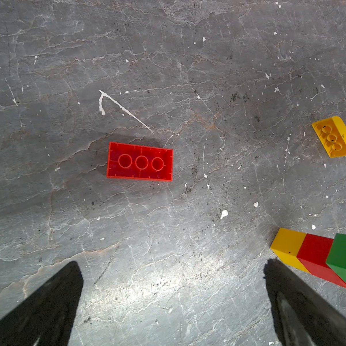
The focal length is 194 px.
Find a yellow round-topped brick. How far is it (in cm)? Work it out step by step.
Pixel: (333, 137)
Edges: (324, 119), (345, 156)
Size in pixels = √((345 - 324)² + (156 - 119)²) = 43 px
Real size ≈ 6.5 cm
Depth = focal length × real size / size in pixels = 194 × 6.5 / 43 = 29.3 cm
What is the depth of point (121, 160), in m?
0.187
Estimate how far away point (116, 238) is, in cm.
19.4
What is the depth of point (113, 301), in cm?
18.7
